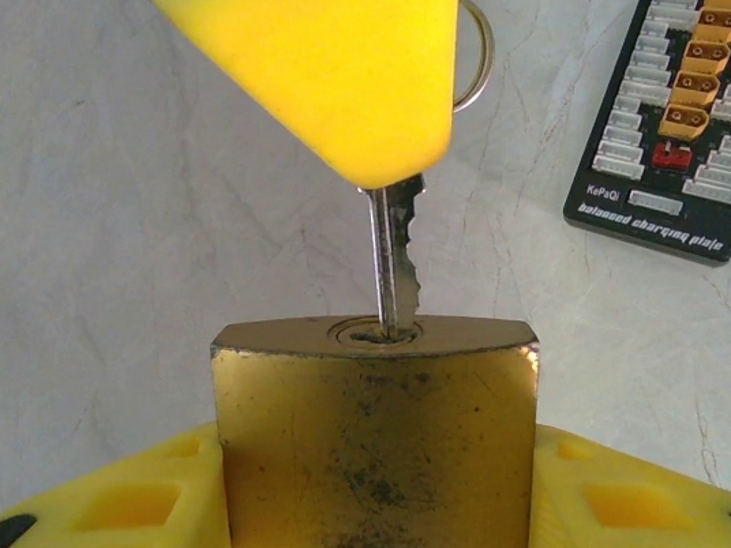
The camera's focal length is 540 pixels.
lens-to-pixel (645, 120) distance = 23 cm
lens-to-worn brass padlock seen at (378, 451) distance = 7 cm
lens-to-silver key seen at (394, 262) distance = 8 cm
